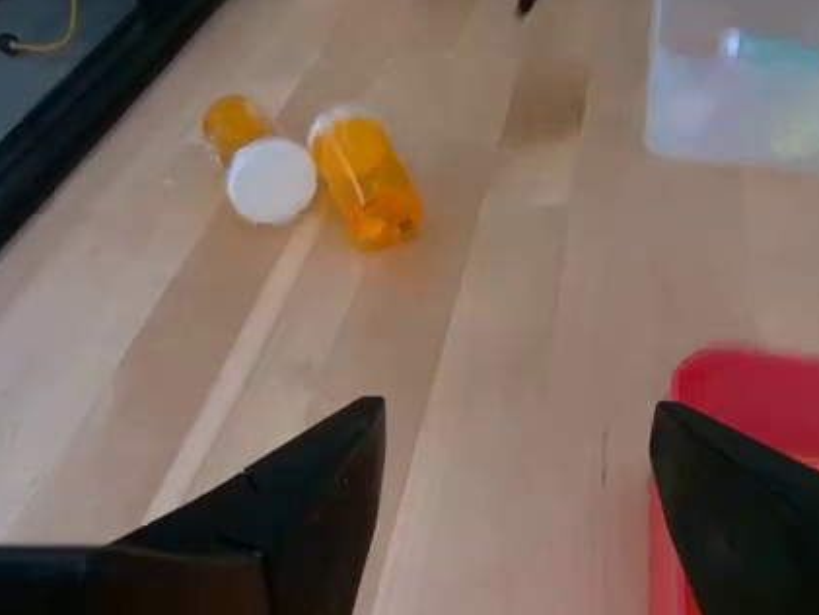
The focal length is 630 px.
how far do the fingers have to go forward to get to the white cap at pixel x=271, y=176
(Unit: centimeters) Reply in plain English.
In the gripper's forward direction, the gap from the tips to the white cap at pixel x=271, y=176 measures 23 centimeters.
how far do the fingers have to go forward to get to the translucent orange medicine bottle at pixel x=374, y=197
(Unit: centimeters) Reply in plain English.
In the gripper's forward direction, the gap from the tips to the translucent orange medicine bottle at pixel x=374, y=197 measures 21 centimeters.
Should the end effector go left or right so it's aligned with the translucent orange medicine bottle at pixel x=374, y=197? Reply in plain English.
For alignment with the translucent orange medicine bottle at pixel x=374, y=197, the direction of travel is left.
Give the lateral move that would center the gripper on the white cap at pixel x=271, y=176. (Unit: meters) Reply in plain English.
The lateral offset of the white cap at pixel x=271, y=176 from the gripper fingertips is 0.11 meters left.
